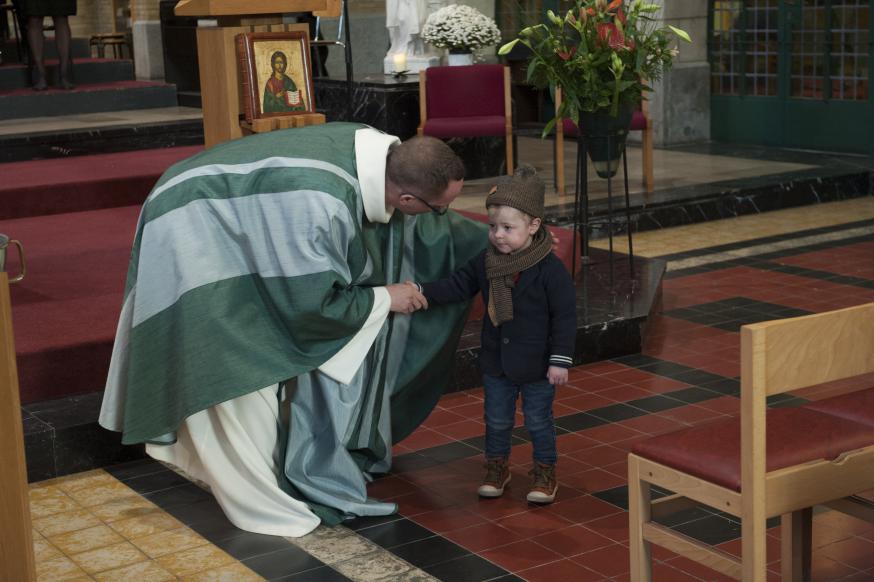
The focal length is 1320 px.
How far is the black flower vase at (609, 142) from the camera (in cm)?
638.7
